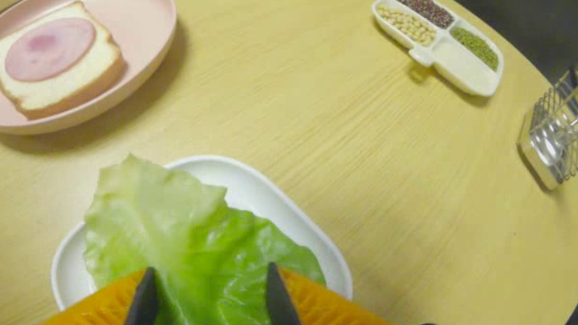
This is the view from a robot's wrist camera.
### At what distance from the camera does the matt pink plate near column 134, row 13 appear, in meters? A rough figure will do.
about 0.22 meters

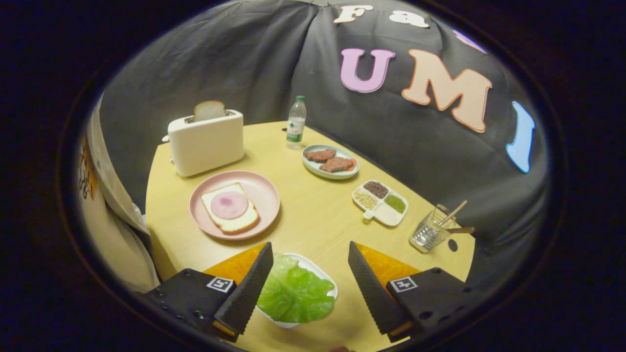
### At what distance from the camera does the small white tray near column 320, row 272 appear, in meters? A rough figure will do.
about 0.25 meters

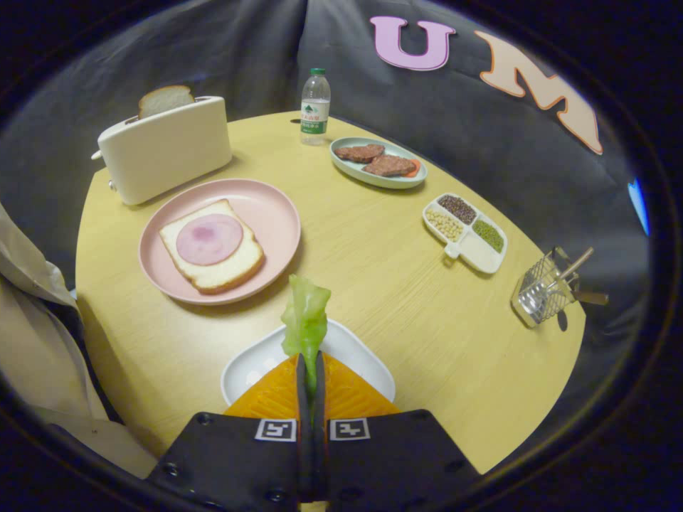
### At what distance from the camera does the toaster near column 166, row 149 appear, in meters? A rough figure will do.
about 0.24 meters

